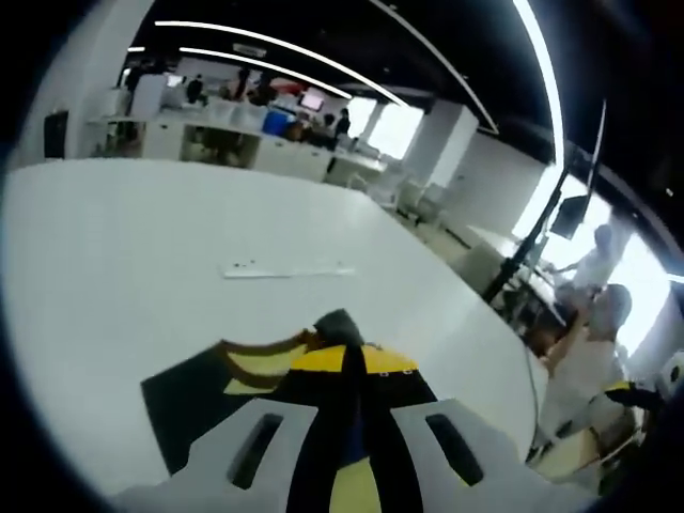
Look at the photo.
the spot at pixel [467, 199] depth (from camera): 4.37 m
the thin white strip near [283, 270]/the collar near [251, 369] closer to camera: the collar
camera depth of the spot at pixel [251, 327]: 0.28 m
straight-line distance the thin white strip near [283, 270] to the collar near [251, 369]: 0.21 m
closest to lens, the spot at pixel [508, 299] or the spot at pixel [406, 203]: the spot at pixel [508, 299]
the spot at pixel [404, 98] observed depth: 4.62 m
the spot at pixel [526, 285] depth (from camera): 0.61 m
